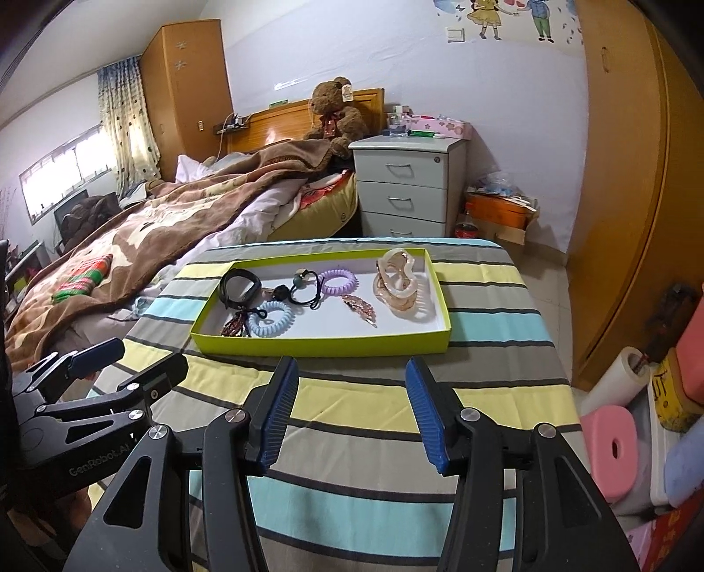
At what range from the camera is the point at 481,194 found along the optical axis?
3.549ft

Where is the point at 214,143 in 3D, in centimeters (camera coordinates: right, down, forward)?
(-113.5, -127.3, 180.7)

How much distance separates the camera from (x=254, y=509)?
0.151 meters

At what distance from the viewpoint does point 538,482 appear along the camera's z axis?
46 mm

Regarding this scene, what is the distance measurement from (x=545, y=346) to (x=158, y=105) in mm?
2869

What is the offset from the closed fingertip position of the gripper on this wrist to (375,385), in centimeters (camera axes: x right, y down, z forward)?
(2.1, 4.5, 10.7)

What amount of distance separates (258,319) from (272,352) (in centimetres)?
6.8

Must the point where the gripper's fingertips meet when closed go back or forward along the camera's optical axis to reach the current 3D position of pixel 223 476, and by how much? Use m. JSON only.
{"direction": "back", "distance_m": 0.078}

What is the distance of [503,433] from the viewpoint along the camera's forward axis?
7.0 centimetres

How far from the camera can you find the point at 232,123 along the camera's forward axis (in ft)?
5.501

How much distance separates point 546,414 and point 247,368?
29.7cm

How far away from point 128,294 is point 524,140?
162.7 centimetres

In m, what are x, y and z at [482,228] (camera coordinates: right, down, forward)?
(0.586, -0.296, 1.075)

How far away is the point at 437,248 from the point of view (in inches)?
16.01

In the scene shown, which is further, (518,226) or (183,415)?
(518,226)

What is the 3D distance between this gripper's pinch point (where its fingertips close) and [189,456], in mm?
85

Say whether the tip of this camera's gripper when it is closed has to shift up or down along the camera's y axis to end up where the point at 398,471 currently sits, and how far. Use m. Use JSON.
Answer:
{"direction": "down", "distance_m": 0.097}

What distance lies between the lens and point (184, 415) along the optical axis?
21.9cm

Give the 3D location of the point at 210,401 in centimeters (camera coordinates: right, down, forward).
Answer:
(-14.1, 10.7, 23.3)

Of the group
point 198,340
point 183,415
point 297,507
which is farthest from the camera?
point 198,340

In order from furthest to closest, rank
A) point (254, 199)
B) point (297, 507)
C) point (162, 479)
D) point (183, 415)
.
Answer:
1. point (254, 199)
2. point (183, 415)
3. point (297, 507)
4. point (162, 479)

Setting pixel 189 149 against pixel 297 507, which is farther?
pixel 189 149

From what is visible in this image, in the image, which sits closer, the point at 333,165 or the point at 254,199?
the point at 254,199

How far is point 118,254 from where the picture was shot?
2.360 ft

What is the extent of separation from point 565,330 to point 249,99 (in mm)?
2531

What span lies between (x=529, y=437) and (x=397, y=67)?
1.612 meters

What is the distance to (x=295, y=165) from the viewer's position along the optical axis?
1.016 meters
